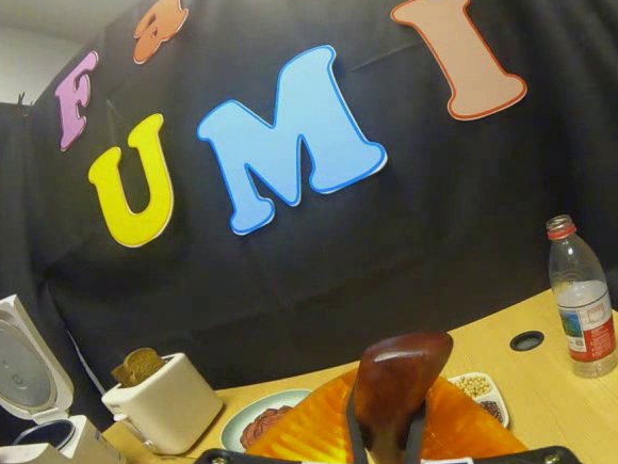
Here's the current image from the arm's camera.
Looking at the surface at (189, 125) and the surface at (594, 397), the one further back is the surface at (189, 125).
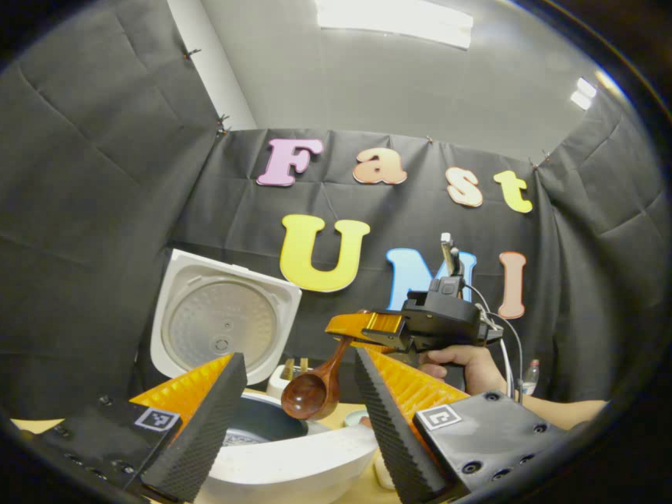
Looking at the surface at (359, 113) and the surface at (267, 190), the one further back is the surface at (359, 113).
